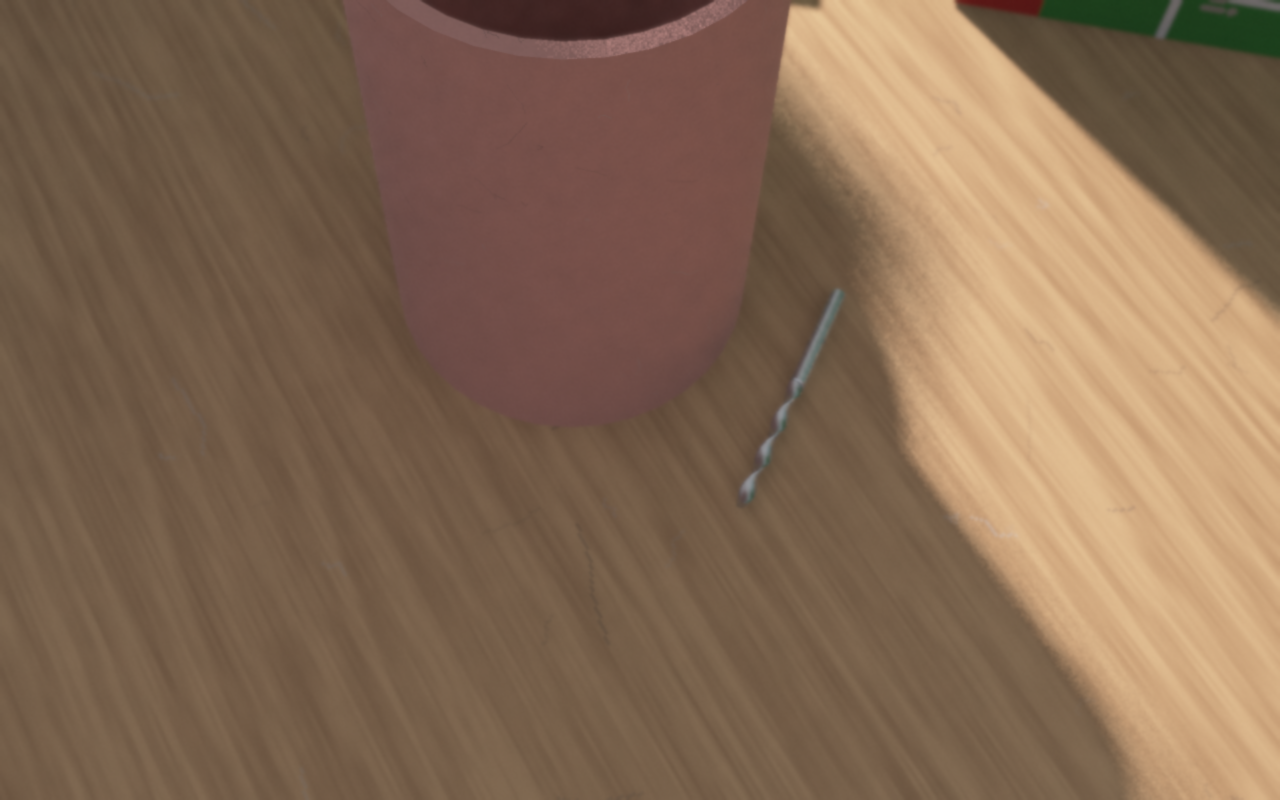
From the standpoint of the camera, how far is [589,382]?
0.280 metres

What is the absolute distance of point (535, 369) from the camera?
0.276 meters

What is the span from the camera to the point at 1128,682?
274 millimetres

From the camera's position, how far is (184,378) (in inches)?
11.69

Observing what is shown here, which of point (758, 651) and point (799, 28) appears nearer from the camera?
point (758, 651)

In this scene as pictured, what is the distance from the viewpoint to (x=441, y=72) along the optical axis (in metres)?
0.212

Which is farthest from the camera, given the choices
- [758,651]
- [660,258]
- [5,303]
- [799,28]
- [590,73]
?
[799,28]

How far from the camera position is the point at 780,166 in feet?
1.065

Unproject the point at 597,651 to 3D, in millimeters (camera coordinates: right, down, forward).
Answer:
(-7, 43, 274)

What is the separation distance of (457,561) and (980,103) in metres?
0.148

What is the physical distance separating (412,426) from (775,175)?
0.091 m

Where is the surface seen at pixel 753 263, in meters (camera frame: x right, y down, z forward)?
(0.022, -0.027, 0.313)

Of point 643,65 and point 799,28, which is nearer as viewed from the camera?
point 643,65

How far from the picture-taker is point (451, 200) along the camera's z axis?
23.9 centimetres

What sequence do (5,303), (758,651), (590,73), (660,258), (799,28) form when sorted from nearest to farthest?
(590,73) → (660,258) → (758,651) → (5,303) → (799,28)

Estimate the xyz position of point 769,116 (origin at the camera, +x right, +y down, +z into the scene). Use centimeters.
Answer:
(2.1, -4.5, 25.1)

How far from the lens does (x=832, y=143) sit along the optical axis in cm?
32.8

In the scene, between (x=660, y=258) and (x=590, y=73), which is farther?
(x=660, y=258)

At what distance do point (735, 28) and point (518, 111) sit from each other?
31mm

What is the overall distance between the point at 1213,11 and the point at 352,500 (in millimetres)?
205

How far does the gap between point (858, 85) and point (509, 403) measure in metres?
0.107

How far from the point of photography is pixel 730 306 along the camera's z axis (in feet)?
0.952

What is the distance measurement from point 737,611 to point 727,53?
105 millimetres
